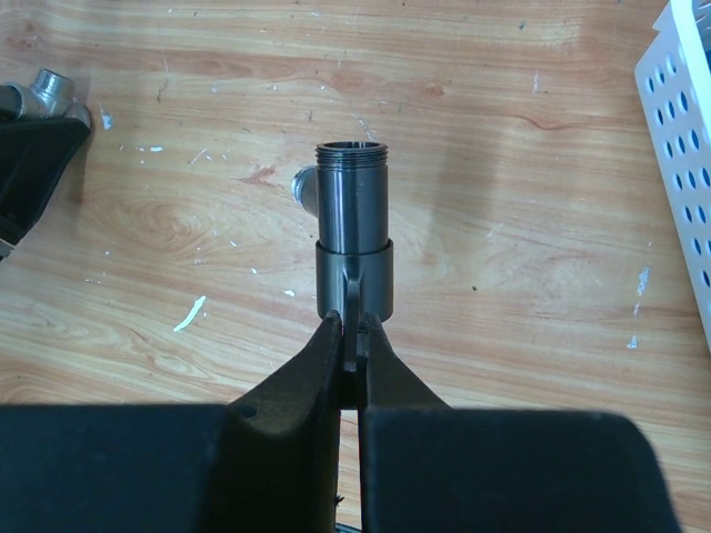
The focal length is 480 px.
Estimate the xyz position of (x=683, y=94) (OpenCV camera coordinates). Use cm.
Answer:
(12.4, -6.5, 17.3)

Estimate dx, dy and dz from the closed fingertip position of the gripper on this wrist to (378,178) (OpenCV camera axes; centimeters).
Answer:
(0.8, -4.8, 1.2)

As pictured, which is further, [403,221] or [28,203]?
[28,203]

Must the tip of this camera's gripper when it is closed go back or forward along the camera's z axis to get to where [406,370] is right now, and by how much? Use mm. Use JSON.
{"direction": "back", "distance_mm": 51}

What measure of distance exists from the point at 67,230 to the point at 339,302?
0.254 metres

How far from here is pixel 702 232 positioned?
19.2 centimetres

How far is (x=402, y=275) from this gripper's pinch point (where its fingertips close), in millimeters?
122

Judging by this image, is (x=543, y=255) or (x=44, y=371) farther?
(x=44, y=371)

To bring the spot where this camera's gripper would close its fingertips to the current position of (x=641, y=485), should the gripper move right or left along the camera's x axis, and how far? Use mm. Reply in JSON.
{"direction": "right", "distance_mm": 19}

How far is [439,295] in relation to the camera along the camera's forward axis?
26.3 cm

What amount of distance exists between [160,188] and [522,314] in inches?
9.15

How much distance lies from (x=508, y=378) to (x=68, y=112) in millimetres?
310

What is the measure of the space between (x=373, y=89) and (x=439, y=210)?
0.249ft

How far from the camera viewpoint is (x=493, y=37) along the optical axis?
240mm

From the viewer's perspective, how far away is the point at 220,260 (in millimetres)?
300

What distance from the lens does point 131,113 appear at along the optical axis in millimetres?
308

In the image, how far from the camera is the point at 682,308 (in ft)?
0.749

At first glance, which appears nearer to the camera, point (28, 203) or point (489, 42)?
point (489, 42)

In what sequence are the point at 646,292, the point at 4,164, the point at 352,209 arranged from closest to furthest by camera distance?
1. the point at 352,209
2. the point at 646,292
3. the point at 4,164

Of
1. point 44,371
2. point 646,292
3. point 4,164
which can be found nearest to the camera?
point 646,292

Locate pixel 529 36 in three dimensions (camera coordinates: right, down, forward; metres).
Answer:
(0.088, -0.116, 0.236)

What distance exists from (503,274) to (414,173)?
7.3 cm

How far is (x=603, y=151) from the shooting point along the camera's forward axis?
0.231m

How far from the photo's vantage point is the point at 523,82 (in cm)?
23.9

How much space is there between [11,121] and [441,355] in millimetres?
275

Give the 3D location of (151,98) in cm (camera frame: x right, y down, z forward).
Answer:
(-12.7, -10.5, 30.2)

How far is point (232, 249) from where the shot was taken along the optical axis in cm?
29.7
